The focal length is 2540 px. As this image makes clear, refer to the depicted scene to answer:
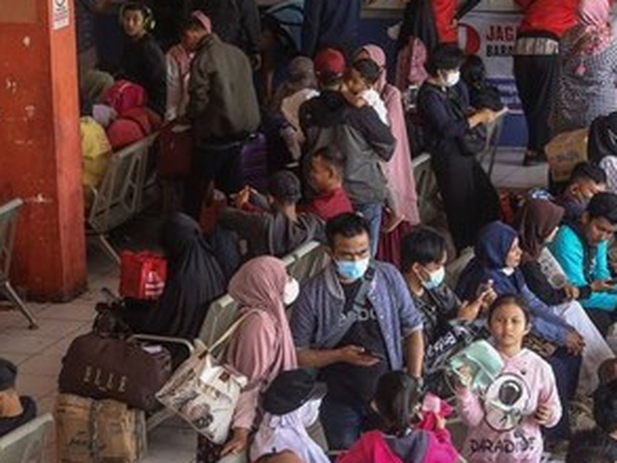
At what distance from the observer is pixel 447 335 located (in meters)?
12.3

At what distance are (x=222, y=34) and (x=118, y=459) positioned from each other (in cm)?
648

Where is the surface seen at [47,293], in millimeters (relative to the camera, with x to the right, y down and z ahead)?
(-1652, 393, 16039)

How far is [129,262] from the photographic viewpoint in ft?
44.7

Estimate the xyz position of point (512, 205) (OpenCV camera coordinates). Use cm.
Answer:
(136, -17, 1695)

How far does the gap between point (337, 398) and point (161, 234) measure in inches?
73.7

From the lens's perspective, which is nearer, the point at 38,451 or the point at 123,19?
the point at 38,451

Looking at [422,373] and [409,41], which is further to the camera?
[409,41]

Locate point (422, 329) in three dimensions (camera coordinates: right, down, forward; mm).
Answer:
(541, 466, 12116)

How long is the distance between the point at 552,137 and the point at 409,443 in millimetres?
8294

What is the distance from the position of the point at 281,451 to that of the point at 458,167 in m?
6.46

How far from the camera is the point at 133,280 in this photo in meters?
13.7

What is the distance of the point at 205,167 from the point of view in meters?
16.9

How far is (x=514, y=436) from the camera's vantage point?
10.7 meters

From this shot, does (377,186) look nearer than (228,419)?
No

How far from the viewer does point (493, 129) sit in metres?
18.3

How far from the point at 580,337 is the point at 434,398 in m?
1.82

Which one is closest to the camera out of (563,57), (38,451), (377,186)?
(38,451)

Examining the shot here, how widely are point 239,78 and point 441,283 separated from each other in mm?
4804

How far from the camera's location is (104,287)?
16.3 metres

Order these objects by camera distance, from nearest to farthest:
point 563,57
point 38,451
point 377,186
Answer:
point 38,451 < point 377,186 < point 563,57

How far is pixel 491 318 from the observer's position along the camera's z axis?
10841mm

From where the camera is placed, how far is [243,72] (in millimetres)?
16956
